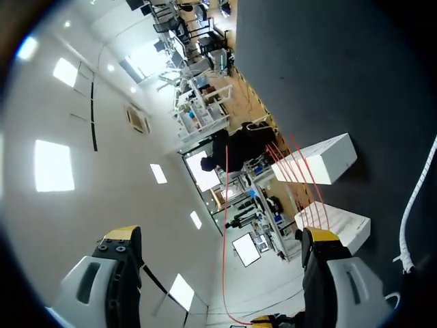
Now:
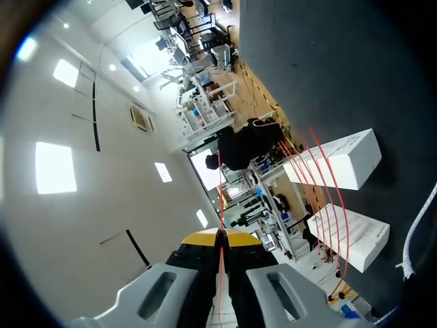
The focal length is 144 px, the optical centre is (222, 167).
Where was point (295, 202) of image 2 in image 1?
[288, 204]
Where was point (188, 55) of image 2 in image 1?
[186, 59]
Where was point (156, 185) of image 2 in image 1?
[151, 186]
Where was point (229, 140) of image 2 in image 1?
[223, 142]
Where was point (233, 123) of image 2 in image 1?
[228, 126]
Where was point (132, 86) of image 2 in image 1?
[129, 87]
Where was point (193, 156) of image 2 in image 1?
[188, 158]
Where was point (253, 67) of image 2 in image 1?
[247, 76]
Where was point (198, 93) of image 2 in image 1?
[194, 95]
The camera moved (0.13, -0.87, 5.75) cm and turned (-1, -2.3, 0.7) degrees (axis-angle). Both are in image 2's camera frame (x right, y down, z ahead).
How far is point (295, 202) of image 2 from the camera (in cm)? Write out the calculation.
Same point in image 1: (288, 204)
Lens distortion: too large to triangulate
Depth by eye ≈ 296.2 cm
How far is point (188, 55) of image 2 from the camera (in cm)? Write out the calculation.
Same point in image 1: (186, 59)
Lens distortion: too large to triangulate
Depth by eye ≈ 163.5 cm
